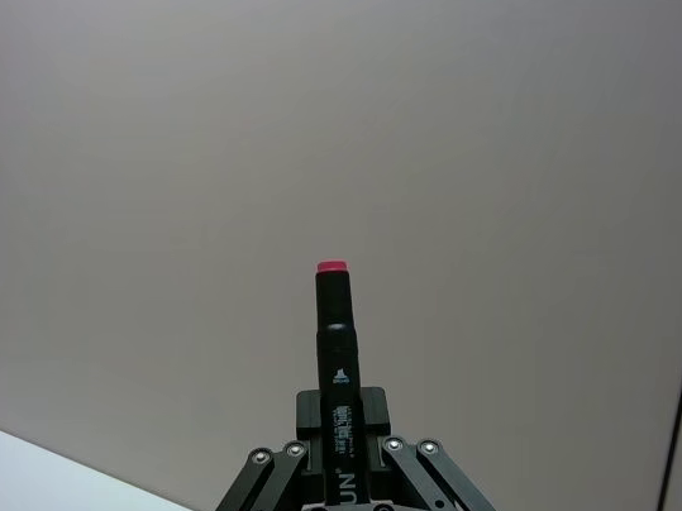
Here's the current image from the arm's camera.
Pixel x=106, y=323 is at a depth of 560 millimetres.
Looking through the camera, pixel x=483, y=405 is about 428 millimetres away.
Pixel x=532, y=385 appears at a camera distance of 412 millimetres.
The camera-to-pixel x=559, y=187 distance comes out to 382 millimetres.
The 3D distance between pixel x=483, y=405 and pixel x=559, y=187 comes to 191 millimetres.
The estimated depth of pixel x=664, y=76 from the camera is 345 millimetres.
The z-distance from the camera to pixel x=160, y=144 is 498 millimetres.
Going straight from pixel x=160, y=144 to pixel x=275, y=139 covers 130 millimetres.
